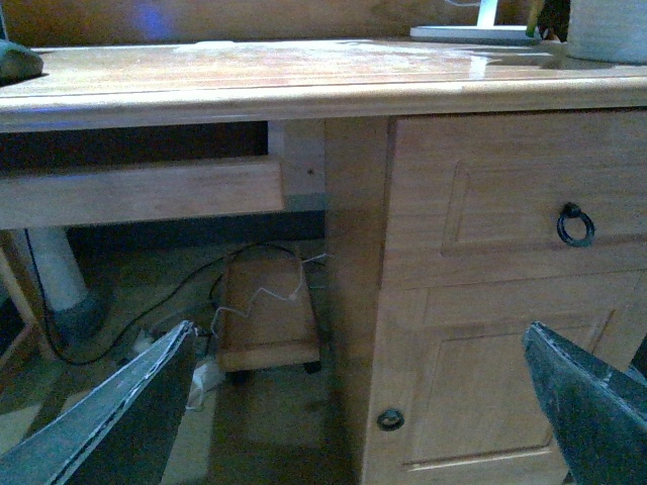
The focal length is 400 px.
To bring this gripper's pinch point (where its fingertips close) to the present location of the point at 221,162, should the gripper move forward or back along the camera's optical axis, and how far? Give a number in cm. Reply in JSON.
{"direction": "forward", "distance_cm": 23.7}

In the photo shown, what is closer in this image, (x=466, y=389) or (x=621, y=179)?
(x=621, y=179)

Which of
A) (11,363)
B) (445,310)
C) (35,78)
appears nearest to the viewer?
(35,78)

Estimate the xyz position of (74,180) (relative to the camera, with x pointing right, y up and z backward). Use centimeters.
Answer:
(-20.2, 5.4, -32.4)

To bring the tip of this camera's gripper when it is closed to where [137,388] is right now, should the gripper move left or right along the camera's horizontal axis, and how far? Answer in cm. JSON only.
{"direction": "left", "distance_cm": 4.2}

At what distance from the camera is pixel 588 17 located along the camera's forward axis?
43.0cm

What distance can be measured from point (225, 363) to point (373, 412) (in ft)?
1.40

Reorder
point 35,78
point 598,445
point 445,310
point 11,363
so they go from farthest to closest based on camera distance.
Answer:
1. point 11,363
2. point 445,310
3. point 35,78
4. point 598,445

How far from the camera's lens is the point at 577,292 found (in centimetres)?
49.1

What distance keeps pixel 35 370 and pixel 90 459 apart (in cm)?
118.0

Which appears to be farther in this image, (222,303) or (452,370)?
(222,303)

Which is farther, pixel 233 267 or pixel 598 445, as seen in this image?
pixel 233 267

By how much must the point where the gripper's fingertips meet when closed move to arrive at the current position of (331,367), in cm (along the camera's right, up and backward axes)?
(1.0, -26.9, -87.7)

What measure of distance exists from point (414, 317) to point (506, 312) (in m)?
0.12

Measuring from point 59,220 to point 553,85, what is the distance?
0.43 m

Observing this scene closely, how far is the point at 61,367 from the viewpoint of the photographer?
99.7 centimetres

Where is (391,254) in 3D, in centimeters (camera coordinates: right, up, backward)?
(7.2, -0.7, -42.5)

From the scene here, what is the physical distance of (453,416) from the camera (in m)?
0.60

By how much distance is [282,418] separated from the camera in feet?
2.89

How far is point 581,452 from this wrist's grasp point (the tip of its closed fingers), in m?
0.05

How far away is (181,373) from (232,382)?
0.93 meters

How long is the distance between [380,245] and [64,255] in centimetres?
90.1

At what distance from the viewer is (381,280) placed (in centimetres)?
44.6

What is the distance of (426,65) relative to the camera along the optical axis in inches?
16.65

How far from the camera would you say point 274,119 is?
0.32m

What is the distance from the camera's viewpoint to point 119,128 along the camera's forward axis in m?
0.32

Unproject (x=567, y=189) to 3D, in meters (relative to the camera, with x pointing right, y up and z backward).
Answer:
(0.246, 0.059, -0.403)
